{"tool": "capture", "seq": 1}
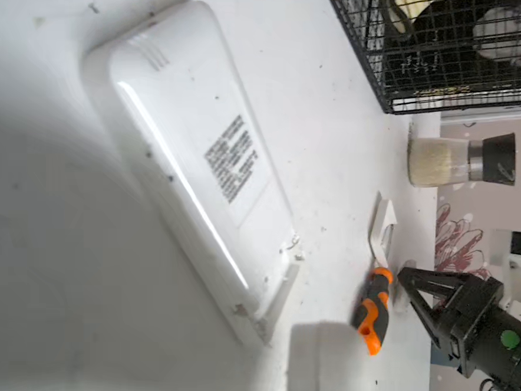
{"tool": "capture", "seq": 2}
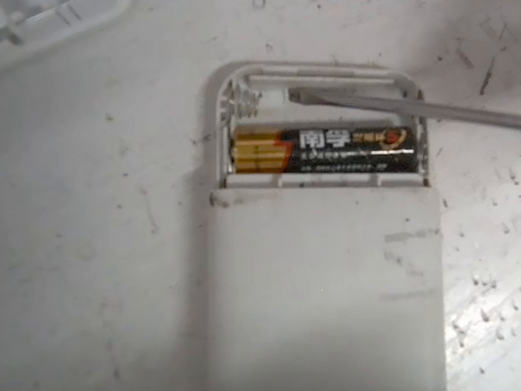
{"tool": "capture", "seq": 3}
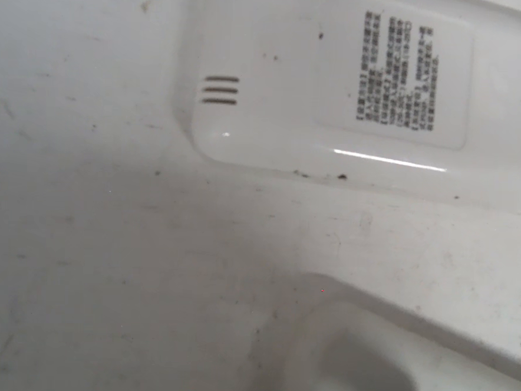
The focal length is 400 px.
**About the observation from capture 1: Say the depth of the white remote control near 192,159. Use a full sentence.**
The white remote control near 192,159 is at a depth of 5.1 in.

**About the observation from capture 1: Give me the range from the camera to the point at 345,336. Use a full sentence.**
The depth of the point at 345,336 is 2.9 in.

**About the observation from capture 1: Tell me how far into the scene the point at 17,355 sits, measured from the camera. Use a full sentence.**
Along the camera's viewing axis, the point at 17,355 is 4.1 in out.

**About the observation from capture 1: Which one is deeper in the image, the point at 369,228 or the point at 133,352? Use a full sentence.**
Of the two, the point at 133,352 and the point at 369,228, the farther is the point at 369,228.

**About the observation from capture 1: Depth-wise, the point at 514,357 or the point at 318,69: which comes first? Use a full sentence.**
Of the point at 514,357 and the point at 318,69, nearest the camera position is the point at 318,69.

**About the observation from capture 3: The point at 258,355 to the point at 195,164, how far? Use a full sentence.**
The point at 258,355 and the point at 195,164 sit about 1.9 in from each other.

